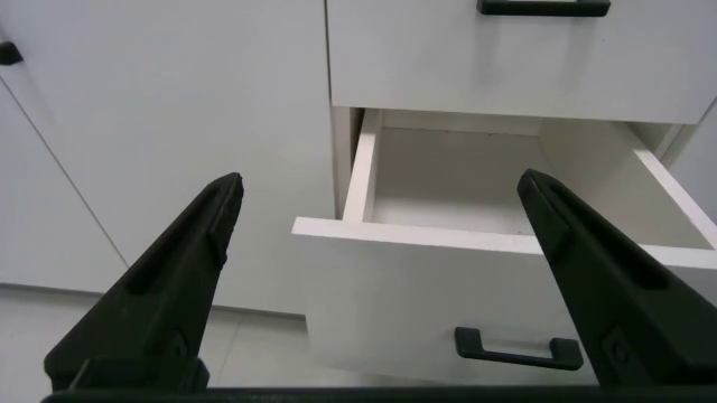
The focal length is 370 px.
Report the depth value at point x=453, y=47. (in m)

0.335 metres

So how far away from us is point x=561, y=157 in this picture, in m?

0.544 metres

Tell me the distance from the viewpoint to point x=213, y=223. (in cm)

10.3 centimetres

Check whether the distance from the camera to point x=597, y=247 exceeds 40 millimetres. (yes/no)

yes

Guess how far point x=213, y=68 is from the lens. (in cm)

37.1 centimetres

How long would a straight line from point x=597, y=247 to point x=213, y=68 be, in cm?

37.9 centimetres

